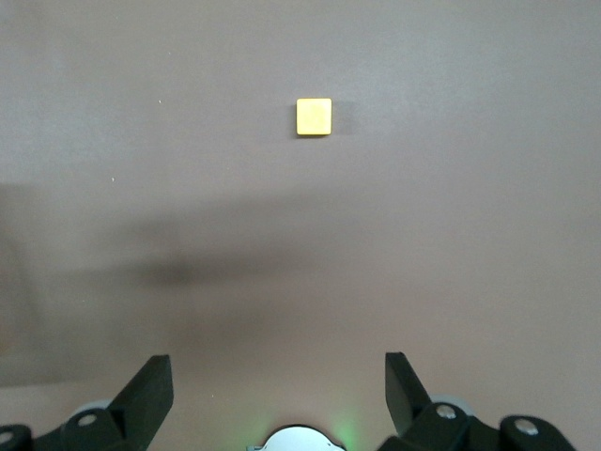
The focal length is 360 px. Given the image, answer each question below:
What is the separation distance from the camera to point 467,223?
0.60m

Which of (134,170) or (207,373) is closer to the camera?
(134,170)

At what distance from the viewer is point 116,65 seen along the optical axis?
567 mm

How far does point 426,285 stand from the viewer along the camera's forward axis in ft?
2.07

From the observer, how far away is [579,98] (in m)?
0.55

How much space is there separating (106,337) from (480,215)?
70.8 centimetres

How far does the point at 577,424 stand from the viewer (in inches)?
26.83

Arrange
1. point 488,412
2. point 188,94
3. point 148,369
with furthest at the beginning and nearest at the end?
1. point 488,412
2. point 188,94
3. point 148,369

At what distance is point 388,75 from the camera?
1.816 ft

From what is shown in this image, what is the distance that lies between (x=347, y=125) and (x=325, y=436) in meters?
0.59

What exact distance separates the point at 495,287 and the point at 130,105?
2.238 ft

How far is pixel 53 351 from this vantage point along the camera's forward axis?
0.69m

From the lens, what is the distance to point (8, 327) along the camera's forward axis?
686 millimetres

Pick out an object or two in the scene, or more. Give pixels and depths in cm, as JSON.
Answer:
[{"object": "block", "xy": [314, 117], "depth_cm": 53.3}]

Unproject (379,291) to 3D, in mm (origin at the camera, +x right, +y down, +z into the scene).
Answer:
(135, 113, 637)

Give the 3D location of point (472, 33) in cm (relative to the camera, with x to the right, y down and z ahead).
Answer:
(25.2, -28.7, 53.4)

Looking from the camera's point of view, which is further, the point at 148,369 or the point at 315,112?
the point at 315,112

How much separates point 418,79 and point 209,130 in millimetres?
335
